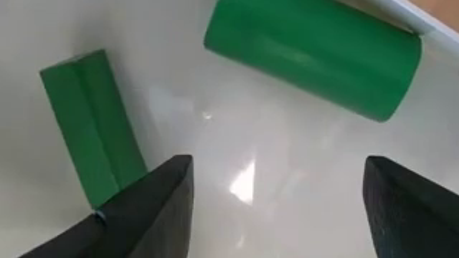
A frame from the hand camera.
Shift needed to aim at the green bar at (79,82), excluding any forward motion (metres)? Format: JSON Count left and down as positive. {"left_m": 0.064, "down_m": -0.009}
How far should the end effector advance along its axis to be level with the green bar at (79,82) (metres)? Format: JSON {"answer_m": 0.048}
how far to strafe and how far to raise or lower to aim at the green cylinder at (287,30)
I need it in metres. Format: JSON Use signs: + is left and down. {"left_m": -0.003, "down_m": -0.028}
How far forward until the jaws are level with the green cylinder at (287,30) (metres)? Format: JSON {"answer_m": 0.039}
